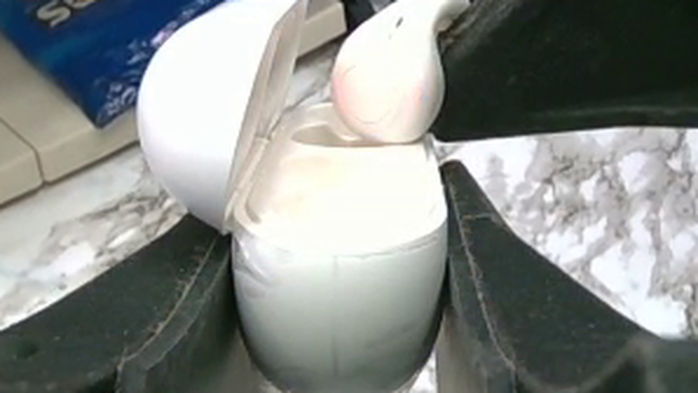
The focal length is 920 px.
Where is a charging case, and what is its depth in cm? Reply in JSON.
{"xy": [333, 216], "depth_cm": 9.9}
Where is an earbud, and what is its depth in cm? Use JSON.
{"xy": [387, 71], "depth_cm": 12.2}
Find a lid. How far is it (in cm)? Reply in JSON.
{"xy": [214, 83], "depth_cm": 9.7}
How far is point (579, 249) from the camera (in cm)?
49.5
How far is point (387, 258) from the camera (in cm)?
9.3
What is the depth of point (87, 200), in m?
0.51
